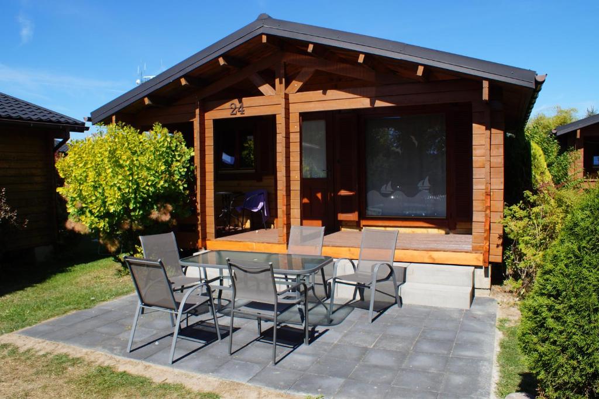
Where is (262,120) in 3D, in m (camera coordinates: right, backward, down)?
(-0.79, -10.27, -1.69)

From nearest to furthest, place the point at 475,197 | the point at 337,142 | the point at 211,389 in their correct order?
the point at 211,389 → the point at 475,197 → the point at 337,142

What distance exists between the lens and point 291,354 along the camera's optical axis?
4570 mm

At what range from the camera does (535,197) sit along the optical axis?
6.34 metres

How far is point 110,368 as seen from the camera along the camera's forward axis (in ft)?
14.3

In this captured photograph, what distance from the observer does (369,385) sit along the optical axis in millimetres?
3881

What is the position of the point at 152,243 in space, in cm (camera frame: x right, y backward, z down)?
(-175, -576, 53)

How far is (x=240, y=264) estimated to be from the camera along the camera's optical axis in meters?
4.43

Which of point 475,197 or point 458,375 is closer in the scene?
point 458,375

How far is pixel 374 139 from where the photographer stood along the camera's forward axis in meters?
9.09

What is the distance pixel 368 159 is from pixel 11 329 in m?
6.28

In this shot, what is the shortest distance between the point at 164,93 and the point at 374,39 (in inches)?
155

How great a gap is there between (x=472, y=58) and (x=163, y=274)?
4.38m

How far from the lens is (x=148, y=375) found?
13.8ft

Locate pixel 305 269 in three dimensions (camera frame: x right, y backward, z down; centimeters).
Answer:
(6, -497, 72)

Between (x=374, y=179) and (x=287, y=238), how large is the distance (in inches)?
95.1

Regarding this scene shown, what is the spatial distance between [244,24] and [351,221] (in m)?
4.10

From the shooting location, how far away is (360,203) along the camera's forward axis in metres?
9.11

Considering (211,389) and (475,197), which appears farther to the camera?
(475,197)

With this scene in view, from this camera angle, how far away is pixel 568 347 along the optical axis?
117 inches

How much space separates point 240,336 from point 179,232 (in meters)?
4.05

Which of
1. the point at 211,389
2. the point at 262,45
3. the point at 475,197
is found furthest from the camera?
the point at 262,45

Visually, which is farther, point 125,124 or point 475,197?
point 125,124
